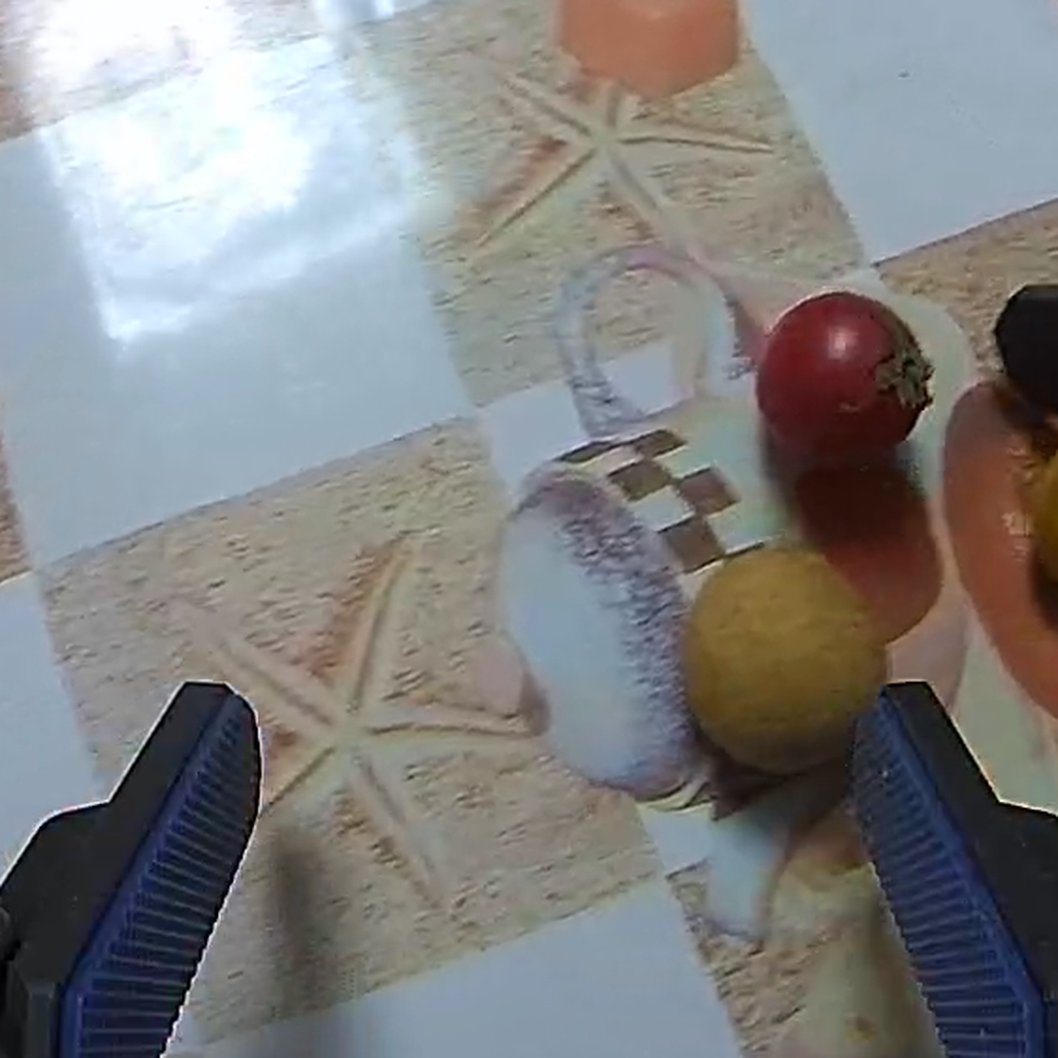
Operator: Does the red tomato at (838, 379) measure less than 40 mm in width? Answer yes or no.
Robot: yes
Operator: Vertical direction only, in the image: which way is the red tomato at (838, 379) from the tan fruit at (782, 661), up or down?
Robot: up
